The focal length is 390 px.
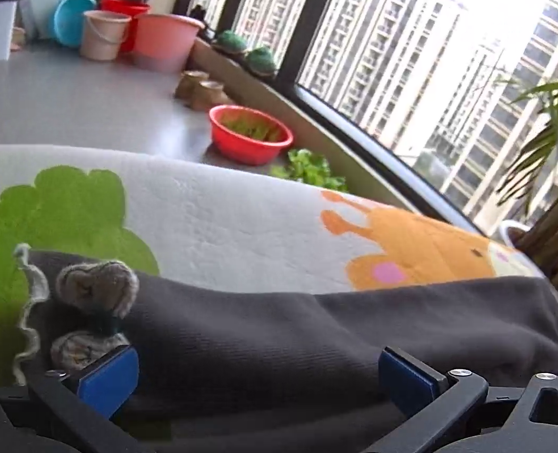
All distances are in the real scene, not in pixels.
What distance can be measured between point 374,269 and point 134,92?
167.8cm

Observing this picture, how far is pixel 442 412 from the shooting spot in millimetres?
75

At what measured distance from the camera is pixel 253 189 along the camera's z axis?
0.303 m

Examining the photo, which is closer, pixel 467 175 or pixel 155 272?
pixel 155 272

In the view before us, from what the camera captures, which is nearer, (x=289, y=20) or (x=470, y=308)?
(x=470, y=308)

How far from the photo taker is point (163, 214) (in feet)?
0.804

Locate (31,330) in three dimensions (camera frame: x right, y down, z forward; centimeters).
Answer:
(-10.0, 4.1, 13.2)

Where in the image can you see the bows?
[98,283]

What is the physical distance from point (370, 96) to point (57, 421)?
1566 millimetres

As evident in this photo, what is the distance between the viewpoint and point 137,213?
0.237 metres

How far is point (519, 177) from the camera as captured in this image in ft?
2.680

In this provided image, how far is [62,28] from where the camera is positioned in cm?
183.4

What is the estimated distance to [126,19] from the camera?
1817 mm

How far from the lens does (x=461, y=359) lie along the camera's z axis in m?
0.201

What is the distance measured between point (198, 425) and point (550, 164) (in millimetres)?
907

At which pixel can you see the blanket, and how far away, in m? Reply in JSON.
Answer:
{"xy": [203, 212], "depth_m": 0.262}

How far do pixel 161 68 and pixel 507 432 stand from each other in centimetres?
223.8

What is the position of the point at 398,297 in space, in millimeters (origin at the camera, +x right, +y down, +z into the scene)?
(80, 47, 253)

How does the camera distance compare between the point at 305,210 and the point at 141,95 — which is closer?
the point at 305,210
